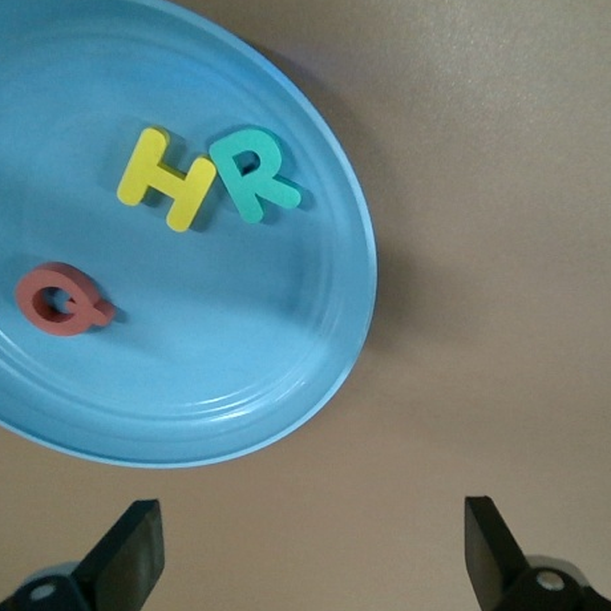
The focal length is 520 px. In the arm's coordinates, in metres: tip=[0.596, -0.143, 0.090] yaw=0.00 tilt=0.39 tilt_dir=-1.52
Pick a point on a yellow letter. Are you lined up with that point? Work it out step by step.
Yellow letter: at (146, 172)
Spot straight below the gripper: (318, 371)
Gap right in the image ≈ -0.061 m
Gap up in the image ≈ 0.087 m
Image right, in the arm's axes = (cos(yaw), sin(yaw)) = (cos(0.00), sin(0.00)) = (1.000, 0.000)
Image up, in the arm's axes = (-sin(yaw), cos(yaw)) = (0.000, 1.000)
Move = gap right × image right + gap up × image up = -0.061 × (1.000, 0.000) + 0.087 × (0.000, 1.000) = (-0.061, 0.087) m
Goal = tip + move = (0.596, -0.143) + (-0.061, 0.087) = (0.535, -0.056) m
Length of the move = √((-0.061)² + 0.087²) = 0.106 m
Lined up (within 0.02 m)? 0.106 ≥ 0.02, so no
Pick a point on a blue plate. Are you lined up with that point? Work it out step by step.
Blue plate: at (237, 331)
Spot straight below the gripper: (318, 371)
Gap right in the image ≈ -0.036 m
Gap up in the image ≈ 0.014 m
Image right, in the arm's axes = (cos(yaw), sin(yaw)) = (cos(0.00), sin(0.00)) = (1.000, 0.000)
Image up, in the arm's axes = (-sin(yaw), cos(yaw)) = (0.000, 1.000)
Move = gap right × image right + gap up × image up = -0.036 × (1.000, 0.000) + 0.014 × (0.000, 1.000) = (-0.036, 0.014) m
Goal = tip + move = (0.596, -0.143) + (-0.036, 0.014) = (0.560, -0.129) m
Length of the move = √((-0.036)² + 0.014²) = 0.039 m
Lined up (within 0.02 m)? 0.039 ≥ 0.02, so no
